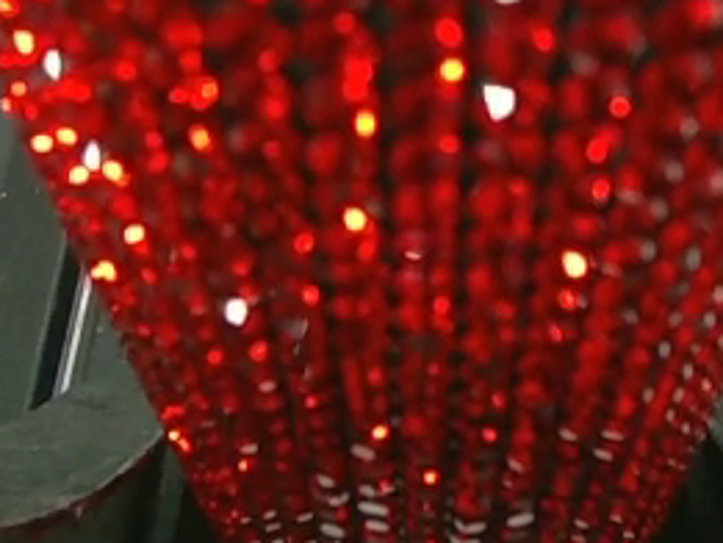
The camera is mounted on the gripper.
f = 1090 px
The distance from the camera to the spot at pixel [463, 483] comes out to 70 millimetres.
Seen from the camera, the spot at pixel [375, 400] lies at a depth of 65 millimetres.
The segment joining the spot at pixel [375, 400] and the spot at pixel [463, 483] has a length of 10 millimetres.
